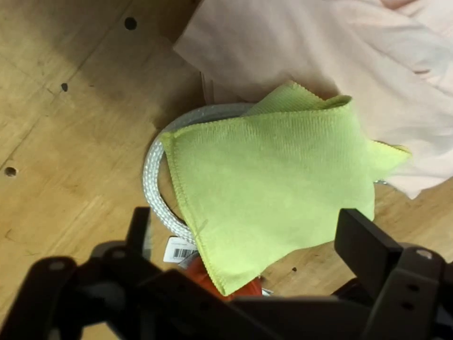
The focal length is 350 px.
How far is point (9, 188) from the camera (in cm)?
30.5
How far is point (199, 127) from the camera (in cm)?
24.6
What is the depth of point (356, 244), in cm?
14.1
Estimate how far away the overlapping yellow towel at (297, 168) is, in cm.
26.1
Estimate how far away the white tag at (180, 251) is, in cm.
37.8
